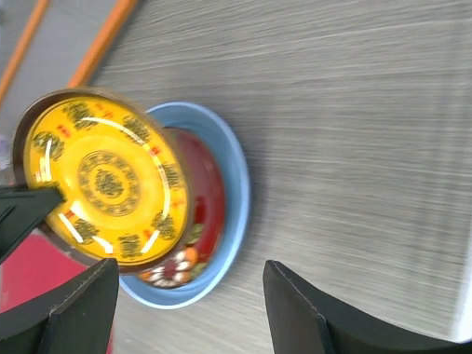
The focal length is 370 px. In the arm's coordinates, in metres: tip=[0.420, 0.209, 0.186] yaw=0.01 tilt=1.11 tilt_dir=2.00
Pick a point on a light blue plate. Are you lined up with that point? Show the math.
Light blue plate: at (191, 116)
Going straight down, the gripper lands at: (331, 262)
Gap right in the image: about -0.116 m
Gap up in the image: about 0.134 m
Image right, in the arm's axes = (cos(yaw), sin(yaw)) = (cos(0.01), sin(0.01)) = (1.000, 0.010)
Image up, in the arm's axes = (-sin(yaw), cos(yaw)) = (-0.010, 1.000)
Move = gap right * image right + gap up * image up = -0.116 * (1.000, 0.010) + 0.134 * (-0.010, 1.000) = (-0.117, 0.133) m
Goal = tip + move = (0.420, 0.209) + (-0.117, 0.133) = (0.303, 0.342) m
Length of the move = sqrt((-0.117)^2 + 0.133^2) = 0.177 m
Lined up (within 0.02 m)? 0.177 >= 0.02, so no
